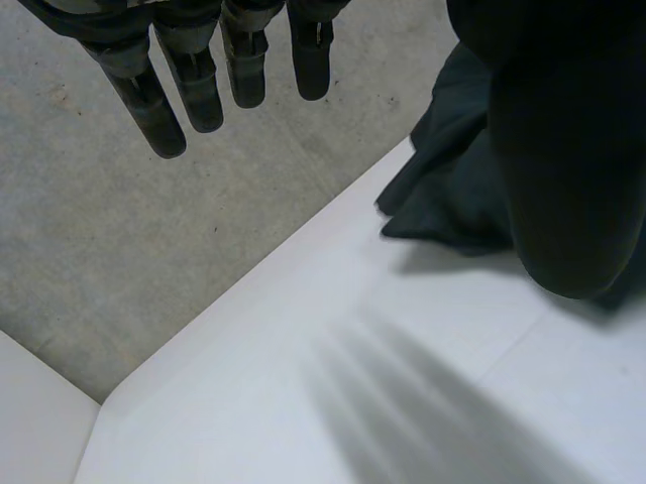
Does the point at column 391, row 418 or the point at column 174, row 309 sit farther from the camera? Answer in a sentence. As for the point at column 391, row 418 and the point at column 174, row 309, the farther away is the point at column 174, row 309.
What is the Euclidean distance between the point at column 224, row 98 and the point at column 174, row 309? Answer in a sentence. In the real scene, the point at column 224, row 98 and the point at column 174, row 309 are separated by 15.0 inches, point to point.
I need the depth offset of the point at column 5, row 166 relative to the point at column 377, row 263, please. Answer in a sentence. The distance from the camera to the point at column 5, row 166 exceeds that to the point at column 377, row 263 by 5.2 inches.
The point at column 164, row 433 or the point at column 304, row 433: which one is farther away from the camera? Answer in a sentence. Of the point at column 164, row 433 and the point at column 304, row 433, the more remote from the camera is the point at column 164, row 433.
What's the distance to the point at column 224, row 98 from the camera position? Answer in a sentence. The point at column 224, row 98 has a depth from the camera of 26.5 inches.
